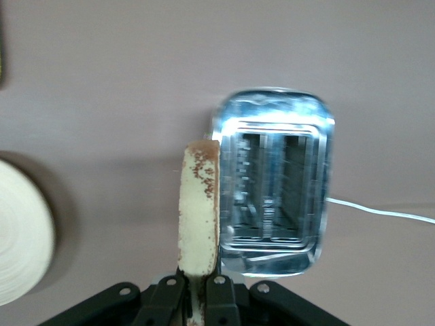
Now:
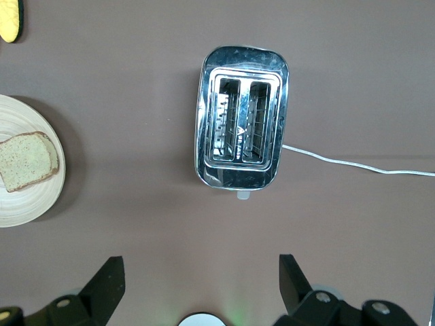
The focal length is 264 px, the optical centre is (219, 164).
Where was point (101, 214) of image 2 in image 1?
[99, 284]
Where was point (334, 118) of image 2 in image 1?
[380, 160]
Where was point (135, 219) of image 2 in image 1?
hidden
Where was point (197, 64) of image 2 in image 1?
[208, 103]
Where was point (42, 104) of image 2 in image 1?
[27, 158]
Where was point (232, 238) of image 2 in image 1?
hidden
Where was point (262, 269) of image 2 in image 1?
out of view
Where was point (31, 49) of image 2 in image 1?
[13, 96]
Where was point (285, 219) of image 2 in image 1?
[322, 284]
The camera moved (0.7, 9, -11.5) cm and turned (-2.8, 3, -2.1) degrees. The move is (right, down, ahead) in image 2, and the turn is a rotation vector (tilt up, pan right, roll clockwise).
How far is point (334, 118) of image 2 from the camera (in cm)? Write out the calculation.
Same point in image 1: (380, 160)
Lens distortion: small
With the camera's turn undone = (380, 160) rotated by (2.8, -3, 2.1) degrees = (362, 153)
Disparity in y = 153 - 118 = 35 px
Pixels from centre = 153 - 164 = -11 px
Depth = (focal length × move down - pixels from centre × move ahead) / disparity = (264 × 9 - (-11) × (-11.5)) / 35 = (2376 - 126.5) / 35 = 2249.5 / 35 = 64.3 cm
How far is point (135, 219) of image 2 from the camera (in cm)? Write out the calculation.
Same point in image 1: hidden, so can't triangulate
Depth ≈ 66.5 cm
